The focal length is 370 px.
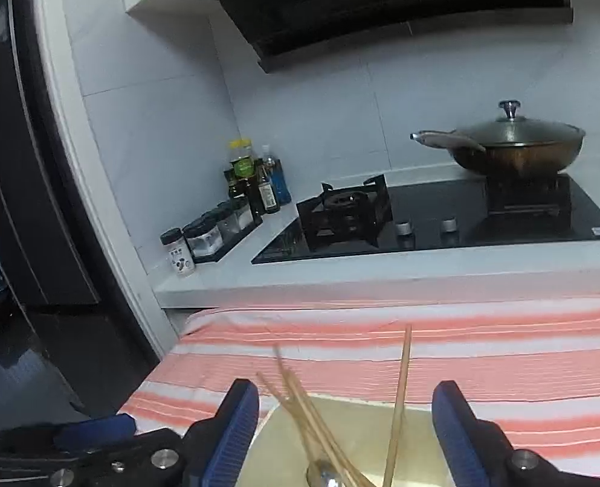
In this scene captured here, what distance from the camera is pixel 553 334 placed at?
1.328 ft

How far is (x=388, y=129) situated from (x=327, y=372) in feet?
2.591

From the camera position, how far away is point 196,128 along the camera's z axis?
3.410 feet

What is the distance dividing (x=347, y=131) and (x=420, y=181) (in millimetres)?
274

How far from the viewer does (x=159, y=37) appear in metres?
0.895

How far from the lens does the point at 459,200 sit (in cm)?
80.8

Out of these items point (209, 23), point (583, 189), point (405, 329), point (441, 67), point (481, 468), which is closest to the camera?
point (481, 468)

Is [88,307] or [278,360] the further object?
[88,307]

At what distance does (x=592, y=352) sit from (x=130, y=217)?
3.019ft

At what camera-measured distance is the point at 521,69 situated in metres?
0.808

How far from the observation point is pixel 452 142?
0.524 meters

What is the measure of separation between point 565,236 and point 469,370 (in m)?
0.328

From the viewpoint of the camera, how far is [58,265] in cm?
92.2

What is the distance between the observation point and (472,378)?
0.396 m

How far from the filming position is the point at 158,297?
844 mm

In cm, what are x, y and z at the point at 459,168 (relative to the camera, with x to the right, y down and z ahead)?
(45.2, -22.8, 98.8)

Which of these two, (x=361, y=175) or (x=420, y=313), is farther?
(x=361, y=175)

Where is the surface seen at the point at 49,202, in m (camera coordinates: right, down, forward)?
(-0.654, -0.125, 0.805)

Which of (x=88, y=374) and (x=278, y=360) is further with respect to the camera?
(x=88, y=374)

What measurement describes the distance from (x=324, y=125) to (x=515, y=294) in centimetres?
80.7

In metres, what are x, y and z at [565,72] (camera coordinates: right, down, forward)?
(0.701, -0.504, 0.747)

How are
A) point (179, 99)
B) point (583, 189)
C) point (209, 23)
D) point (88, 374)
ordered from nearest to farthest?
1. point (583, 189)
2. point (179, 99)
3. point (209, 23)
4. point (88, 374)

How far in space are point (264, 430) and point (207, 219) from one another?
2.334 feet
